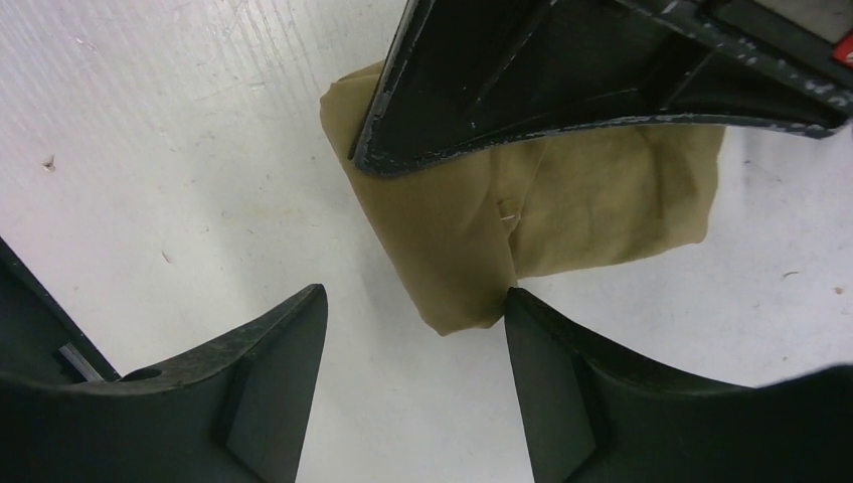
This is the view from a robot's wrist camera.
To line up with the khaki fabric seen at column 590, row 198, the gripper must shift right.
